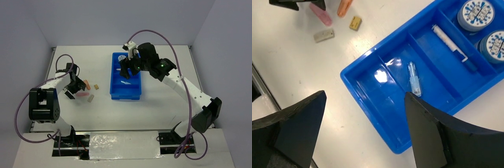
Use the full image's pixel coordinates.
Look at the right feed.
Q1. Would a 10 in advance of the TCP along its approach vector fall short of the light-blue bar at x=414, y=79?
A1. no

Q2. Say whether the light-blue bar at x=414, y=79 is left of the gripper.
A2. no

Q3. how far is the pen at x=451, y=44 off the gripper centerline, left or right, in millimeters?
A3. 189 mm to the right

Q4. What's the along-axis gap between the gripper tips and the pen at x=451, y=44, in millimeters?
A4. 219 mm

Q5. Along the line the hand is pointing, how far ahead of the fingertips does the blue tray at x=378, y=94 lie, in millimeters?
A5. 147 mm

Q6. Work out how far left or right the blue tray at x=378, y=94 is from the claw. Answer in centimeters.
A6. 2.2 cm to the right

